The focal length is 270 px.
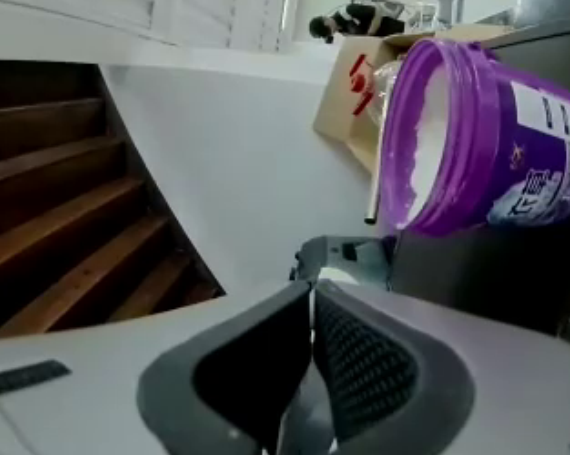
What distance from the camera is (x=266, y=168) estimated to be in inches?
62.42

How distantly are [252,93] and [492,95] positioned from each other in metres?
1.496

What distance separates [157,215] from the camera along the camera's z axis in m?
1.687

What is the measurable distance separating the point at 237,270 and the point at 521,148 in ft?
6.046

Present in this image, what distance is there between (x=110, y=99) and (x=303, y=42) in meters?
4.083

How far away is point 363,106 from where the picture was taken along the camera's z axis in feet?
2.388

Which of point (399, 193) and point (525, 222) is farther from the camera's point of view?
point (399, 193)

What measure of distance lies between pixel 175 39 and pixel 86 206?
63.04 inches

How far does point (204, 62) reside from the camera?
1541 millimetres

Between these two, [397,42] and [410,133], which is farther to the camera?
[397,42]

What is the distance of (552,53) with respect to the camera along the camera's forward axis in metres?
0.169

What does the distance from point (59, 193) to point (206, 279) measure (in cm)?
103.6

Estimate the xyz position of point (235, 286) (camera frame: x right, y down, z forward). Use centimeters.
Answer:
(-33.4, 40.9, 194.6)

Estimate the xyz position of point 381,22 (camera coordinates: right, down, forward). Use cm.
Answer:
(80.5, -168.2, 179.2)

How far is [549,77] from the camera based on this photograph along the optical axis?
0.183 meters

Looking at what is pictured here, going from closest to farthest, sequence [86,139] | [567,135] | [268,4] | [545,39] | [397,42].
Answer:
[567,135]
[545,39]
[397,42]
[86,139]
[268,4]

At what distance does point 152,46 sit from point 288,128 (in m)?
1.239

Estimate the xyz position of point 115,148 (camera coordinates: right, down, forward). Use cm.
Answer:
(-100.5, -41.2, 146.3)

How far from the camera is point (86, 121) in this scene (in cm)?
133.0

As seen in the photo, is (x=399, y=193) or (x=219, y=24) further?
(x=219, y=24)

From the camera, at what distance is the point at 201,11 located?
2.396m

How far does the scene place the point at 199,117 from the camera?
151.1 centimetres

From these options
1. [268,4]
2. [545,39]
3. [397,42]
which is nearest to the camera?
[545,39]
